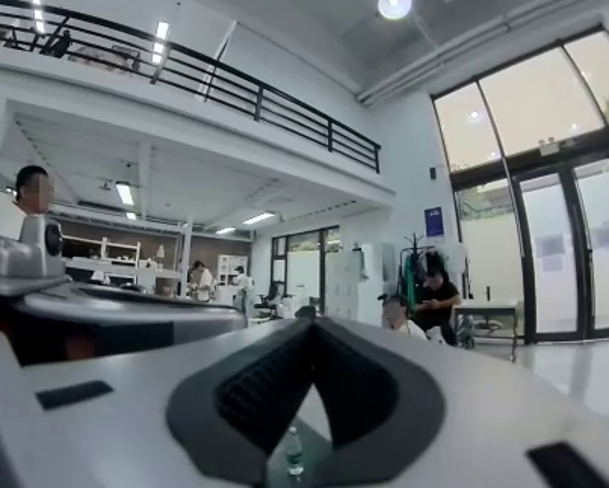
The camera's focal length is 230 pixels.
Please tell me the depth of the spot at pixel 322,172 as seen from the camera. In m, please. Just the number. 3.010
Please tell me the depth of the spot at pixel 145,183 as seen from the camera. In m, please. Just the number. 3.107
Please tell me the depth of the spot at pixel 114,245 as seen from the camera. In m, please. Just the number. 4.790
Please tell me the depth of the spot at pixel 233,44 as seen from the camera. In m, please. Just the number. 2.519
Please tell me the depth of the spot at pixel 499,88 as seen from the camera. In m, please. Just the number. 2.461
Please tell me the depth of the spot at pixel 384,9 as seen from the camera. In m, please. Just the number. 2.247
